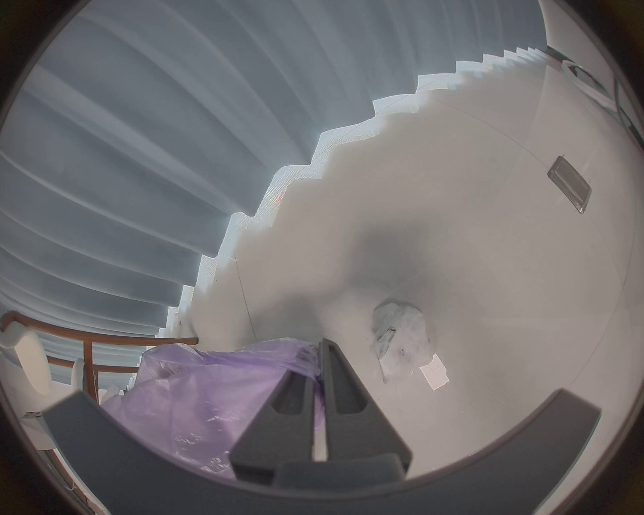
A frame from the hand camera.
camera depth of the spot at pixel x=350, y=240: 0.326 meters
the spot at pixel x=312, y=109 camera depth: 0.337 meters
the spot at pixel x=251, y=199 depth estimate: 0.487 meters
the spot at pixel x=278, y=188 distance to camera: 0.464 meters
